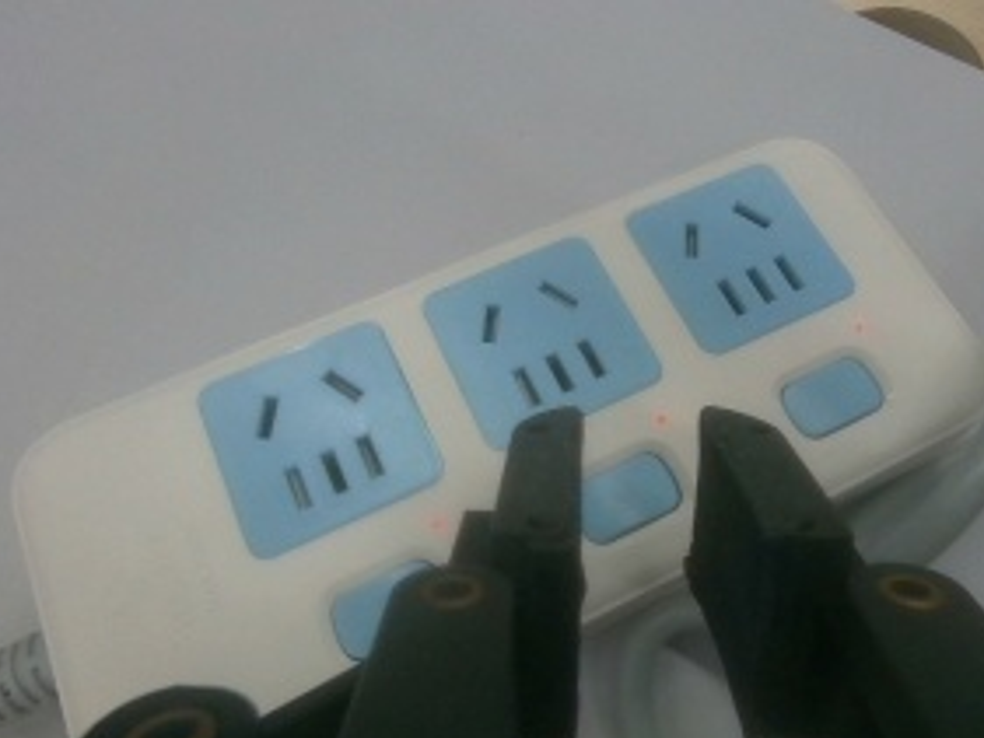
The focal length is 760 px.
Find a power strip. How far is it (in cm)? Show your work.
Position in the image: (236, 501)
Edges: (46, 635), (929, 279)
Span in pixels = √((929 - 46)² + (635 - 279)²) = 952 px
True span ≈ 16.3 cm
Depth = focal length · true span / span in pixels = 760 · 16.3 / 952 = 13.0 cm
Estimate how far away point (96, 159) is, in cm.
18.6
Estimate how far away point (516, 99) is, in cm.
19.6
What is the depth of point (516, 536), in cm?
7.5
